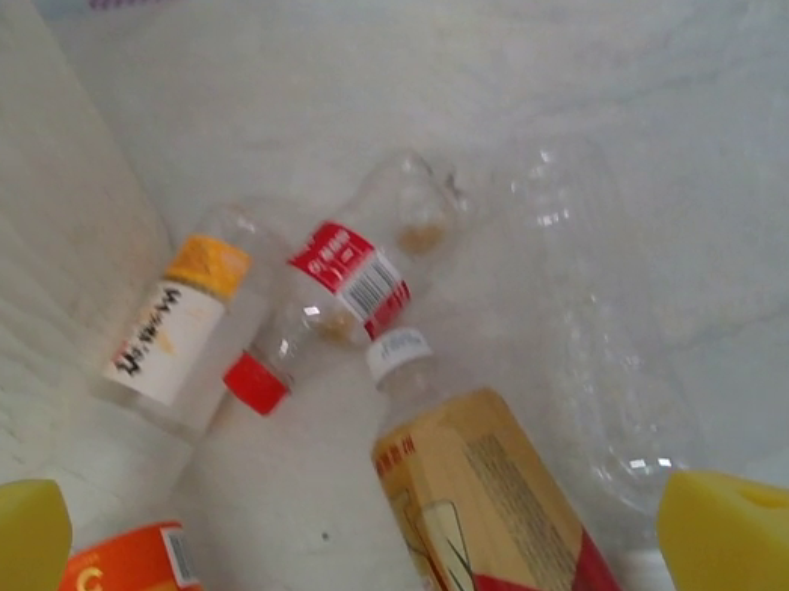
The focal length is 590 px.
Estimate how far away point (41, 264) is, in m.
0.237
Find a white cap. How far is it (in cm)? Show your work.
Position in the image: (399, 347)
Endpoints: (369, 364), (423, 337)
Apparent span = √((423 - 369)² + (364 - 337)²) = 60 px
True span ≈ 2.8 cm
Depth = focal length × true span / apparent span = 590 × 2.8 / 60 = 27.5 cm
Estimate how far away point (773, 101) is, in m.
0.365
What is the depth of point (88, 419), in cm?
27.2
